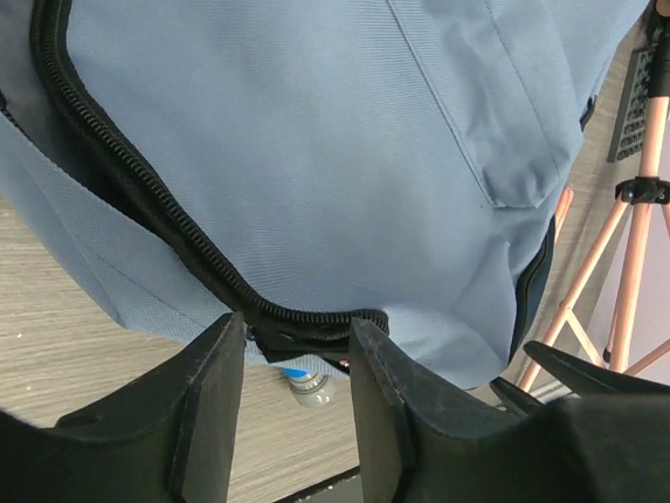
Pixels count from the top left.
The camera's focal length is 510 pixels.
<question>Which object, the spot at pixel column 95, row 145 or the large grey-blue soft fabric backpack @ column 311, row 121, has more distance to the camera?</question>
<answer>large grey-blue soft fabric backpack @ column 311, row 121</answer>
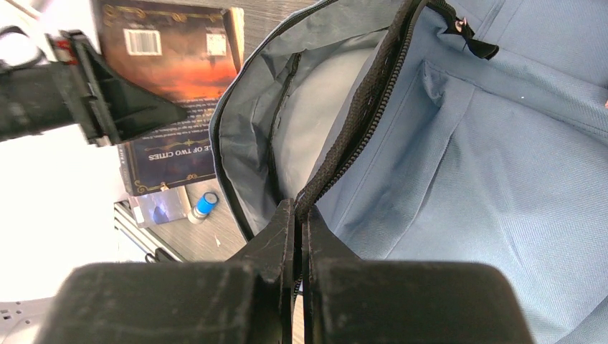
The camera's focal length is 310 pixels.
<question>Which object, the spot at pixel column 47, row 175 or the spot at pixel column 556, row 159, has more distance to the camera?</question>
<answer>spot at pixel column 47, row 175</answer>
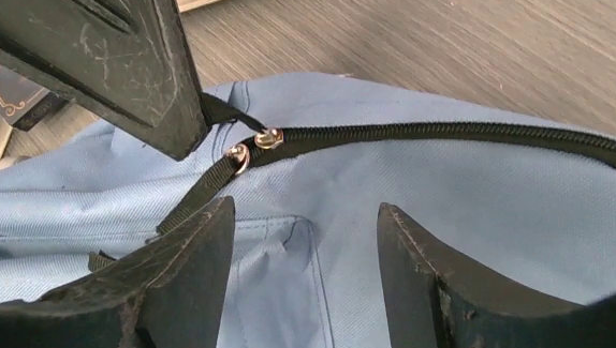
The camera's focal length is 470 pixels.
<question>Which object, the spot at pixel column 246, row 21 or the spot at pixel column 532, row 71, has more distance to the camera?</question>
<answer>spot at pixel column 246, row 21</answer>
